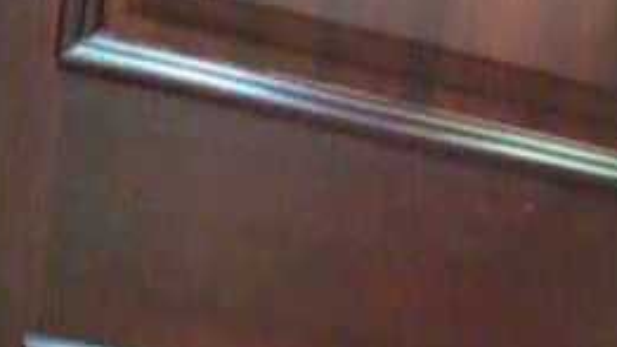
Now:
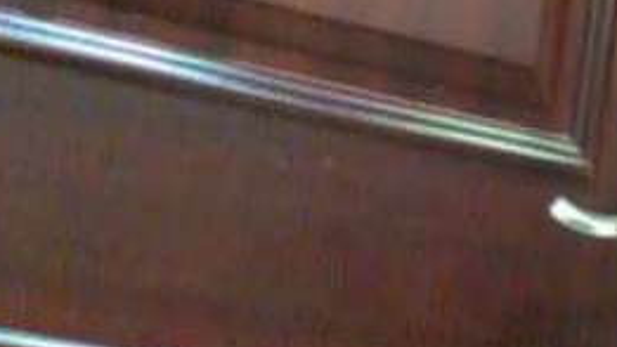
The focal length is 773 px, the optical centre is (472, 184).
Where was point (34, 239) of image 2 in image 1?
[249, 284]
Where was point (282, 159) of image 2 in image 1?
[481, 205]
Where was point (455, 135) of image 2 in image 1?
out of view
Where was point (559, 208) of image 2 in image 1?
out of view
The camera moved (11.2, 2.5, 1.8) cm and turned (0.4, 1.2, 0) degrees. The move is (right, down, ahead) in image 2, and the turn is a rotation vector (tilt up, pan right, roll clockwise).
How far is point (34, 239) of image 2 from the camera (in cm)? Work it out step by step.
Same point in image 1: (249, 284)
Lens distortion: small, but non-square pixels can throw off triangulation
Depth by eye ≈ 45.4 cm
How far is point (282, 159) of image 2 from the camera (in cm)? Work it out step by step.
Same point in image 1: (481, 205)
Lens distortion: small
Without the rotation = (481, 205) rotated by (-0.4, -1.2, 0) degrees = (465, 210)
Parallax in x = 465 - 282 = 183 px
Pixels from centre = 465 - 472 = -7 px
Depth = (focal length * move right - pixels from centre * move ahead) / parallax = (773 * 11.2 - (-7) * 1.8) / 183 = (8657.6 - (-12.6)) / 183 = 8670.2 / 183 = 47.4 cm
